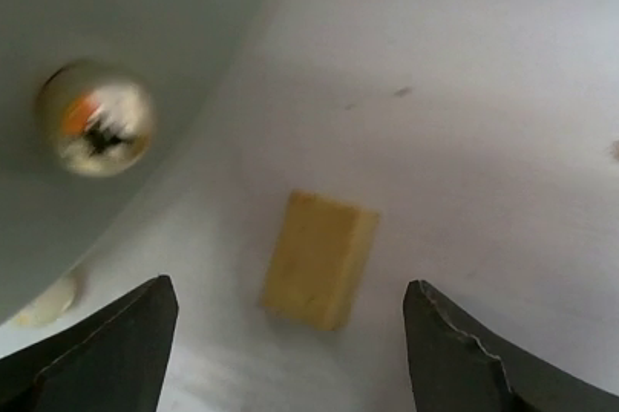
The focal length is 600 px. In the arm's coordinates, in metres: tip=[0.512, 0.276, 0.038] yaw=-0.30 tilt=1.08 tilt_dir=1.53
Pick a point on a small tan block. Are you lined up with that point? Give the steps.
Small tan block: at (317, 259)
Where the gripper would land, going straight down: (303, 297)
Gap right in the image ~ 0.004 m
Gap up in the image ~ 0.010 m
Image right, in the arm's axes = (cos(yaw), sin(yaw)) = (cos(-0.30), sin(-0.30)) = (0.955, -0.296)
Image up, in the arm's axes = (-sin(yaw), cos(yaw)) = (0.296, 0.955)
Move = gap right * image right + gap up * image up = 0.004 * (0.955, -0.296) + 0.010 * (0.296, 0.955) = (0.007, 0.008) m
Goal = tip + move = (0.512, 0.276) + (0.007, 0.008) = (0.519, 0.284) m
Length of the move = sqrt(0.007**2 + 0.008**2) = 0.011 m
Lined up (within 0.02 m)? 0.011 < 0.02, so yes
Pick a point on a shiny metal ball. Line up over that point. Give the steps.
Shiny metal ball: at (95, 117)
Where the gripper would land, going straight down: (303, 297)
Gap right in the image ~ -0.018 m
Gap up in the image ~ 0.034 m
Image right, in the arm's axes = (cos(yaw), sin(yaw)) = (cos(-0.30), sin(-0.30)) = (0.955, -0.296)
Image up, in the arm's axes = (-sin(yaw), cos(yaw)) = (0.296, 0.955)
Move = gap right * image right + gap up * image up = -0.018 * (0.955, -0.296) + 0.034 * (0.296, 0.955) = (-0.007, 0.038) m
Goal = tip + move = (0.512, 0.276) + (-0.007, 0.038) = (0.505, 0.314) m
Length of the move = sqrt((-0.007)**2 + 0.038**2) = 0.039 m
Lined up to begin with (within 0.02 m)? 0.039 >= 0.02, so no
